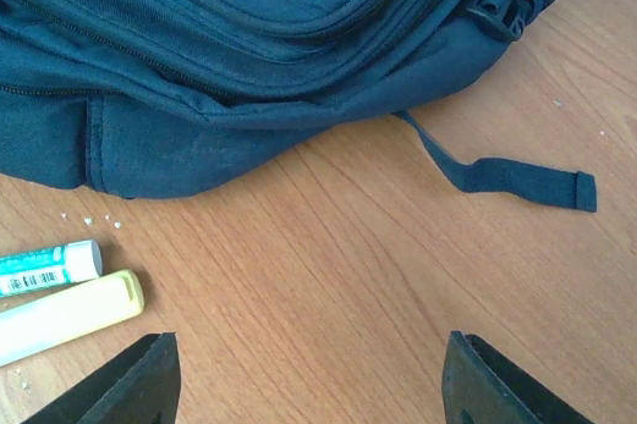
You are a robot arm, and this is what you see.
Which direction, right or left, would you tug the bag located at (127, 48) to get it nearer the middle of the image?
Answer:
Right.
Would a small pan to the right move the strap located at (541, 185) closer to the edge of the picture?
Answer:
No.
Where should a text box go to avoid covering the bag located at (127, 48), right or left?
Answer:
Right.
